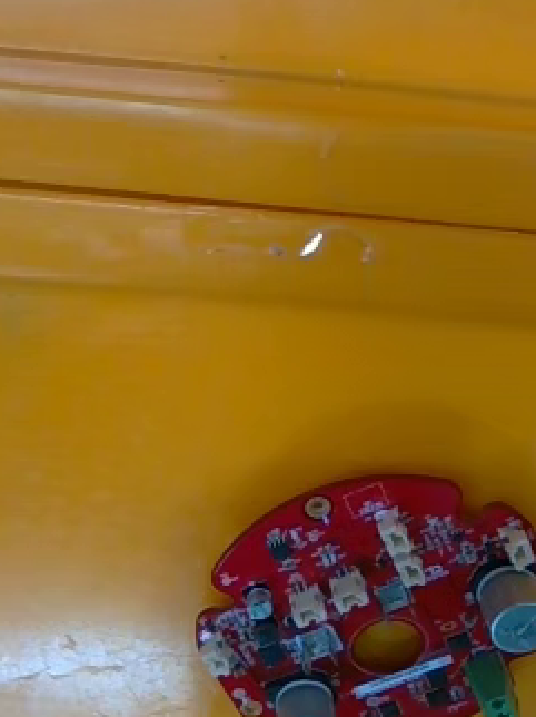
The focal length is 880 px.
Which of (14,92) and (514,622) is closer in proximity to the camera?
(14,92)

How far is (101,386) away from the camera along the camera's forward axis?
8.56 inches

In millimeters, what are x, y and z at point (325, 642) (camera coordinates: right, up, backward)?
(15, -74, -227)

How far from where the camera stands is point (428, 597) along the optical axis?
22.2cm

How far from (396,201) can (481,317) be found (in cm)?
2.5

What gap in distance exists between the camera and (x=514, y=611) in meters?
0.21

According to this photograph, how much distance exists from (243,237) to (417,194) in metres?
0.03

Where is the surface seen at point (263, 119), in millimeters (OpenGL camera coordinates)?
(-1, 37, -138)

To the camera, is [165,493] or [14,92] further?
[165,493]

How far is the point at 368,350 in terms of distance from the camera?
0.21 m

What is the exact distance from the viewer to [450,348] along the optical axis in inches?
8.42

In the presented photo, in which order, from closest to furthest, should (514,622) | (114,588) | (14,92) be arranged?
(14,92) < (514,622) < (114,588)

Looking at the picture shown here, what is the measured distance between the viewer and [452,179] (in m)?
0.14

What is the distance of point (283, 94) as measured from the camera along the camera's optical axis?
188mm

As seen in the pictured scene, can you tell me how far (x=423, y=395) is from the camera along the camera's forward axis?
217 mm

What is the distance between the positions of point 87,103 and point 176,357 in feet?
0.29

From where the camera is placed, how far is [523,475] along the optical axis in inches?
8.79

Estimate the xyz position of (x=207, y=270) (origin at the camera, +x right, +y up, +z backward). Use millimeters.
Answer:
(-10, 14, -145)

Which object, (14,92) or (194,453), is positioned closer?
(14,92)

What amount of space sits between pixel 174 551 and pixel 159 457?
1.07 inches

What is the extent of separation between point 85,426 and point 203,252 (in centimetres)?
9.2

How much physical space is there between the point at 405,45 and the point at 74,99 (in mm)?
87

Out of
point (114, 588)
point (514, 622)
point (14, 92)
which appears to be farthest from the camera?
point (114, 588)
